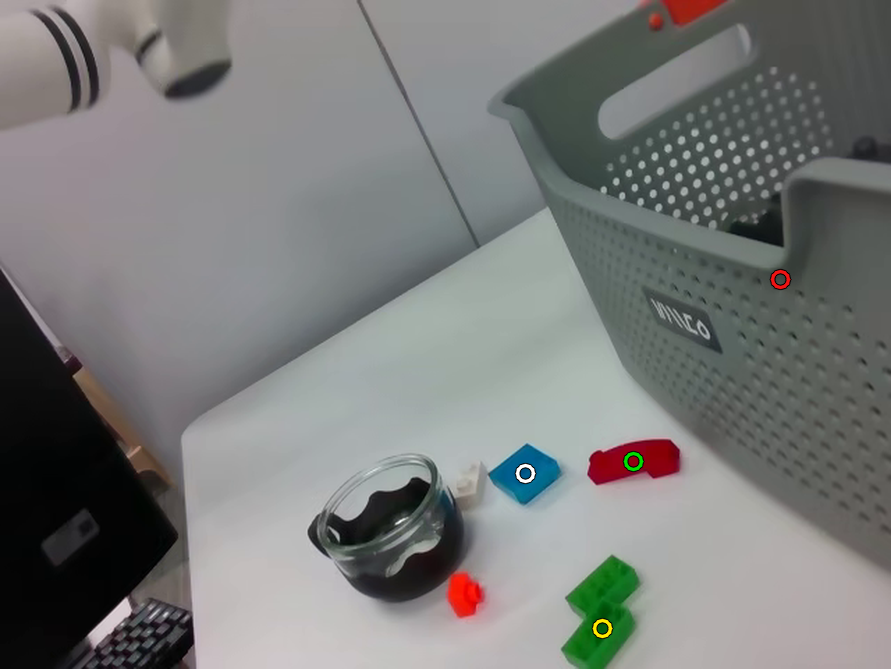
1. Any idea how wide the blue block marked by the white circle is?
3.4 cm
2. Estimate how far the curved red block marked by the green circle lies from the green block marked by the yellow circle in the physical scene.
10.8 cm
